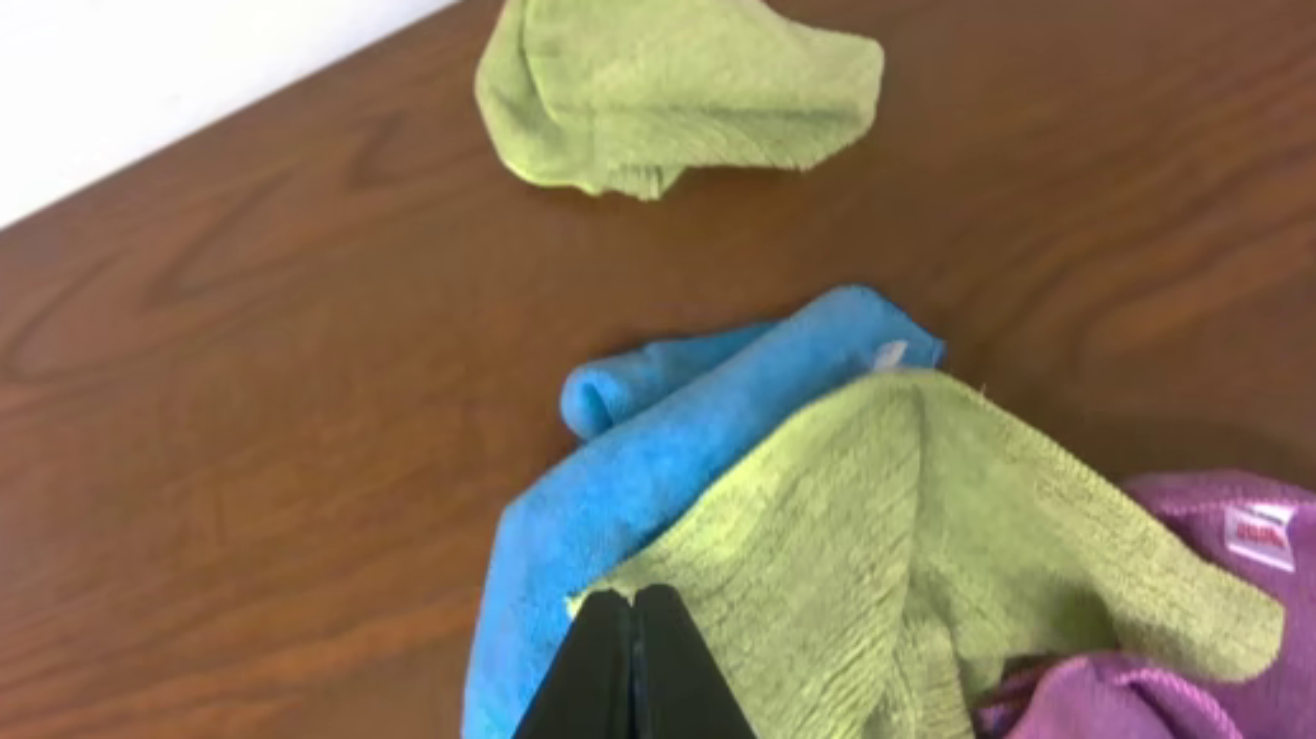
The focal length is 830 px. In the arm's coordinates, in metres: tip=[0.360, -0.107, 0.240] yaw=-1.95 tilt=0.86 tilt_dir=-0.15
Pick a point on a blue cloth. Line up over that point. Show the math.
Blue cloth: pixel (682, 402)
Where the gripper would land: (785, 689)
Gap right in the image ≈ -0.027 m
Gap up in the image ≈ 0.099 m
Image right, in the arm's axes = (cos(yaw), sin(yaw)) = (cos(-1.95), sin(-1.95)) = (-0.370, -0.929)
Image up, in the arm's axes = (-sin(yaw), cos(yaw)) = (0.929, -0.370)
Move = gap right × image right + gap up × image up = -0.027 × (-0.370, -0.929) + 0.099 × (0.929, -0.370) = (0.102, -0.012) m
Goal = tip + move = (0.360, -0.107) + (0.102, -0.012) = (0.462, -0.119) m
Length of the move = √(0.102² + (-0.012)²) = 0.103 m
Already lined up (within 0.02 m)? 0.103 ≥ 0.02, so no
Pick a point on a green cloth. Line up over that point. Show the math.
Green cloth: pixel (654, 77)
Where the gripper would land: (785, 689)
Gap right in the image ≈ -0.036 m
Gap up in the image ≈ 0.258 m
Image right, in the arm's axes = (cos(yaw), sin(yaw)) = (cos(-1.95), sin(-1.95)) = (-0.370, -0.929)
Image up, in the arm's axes = (-sin(yaw), cos(yaw)) = (0.929, -0.370)
Move = gap right × image right + gap up × image up = -0.036 × (-0.370, -0.929) + 0.258 × (0.929, -0.370) = (0.253, -0.062) m
Goal = tip + move = (0.360, -0.107) + (0.253, -0.062) = (0.613, -0.169) m
Length of the move = √(0.253² + (-0.062)²) = 0.260 m
Already lined up (within 0.02 m)? 0.260 ≥ 0.02, so no
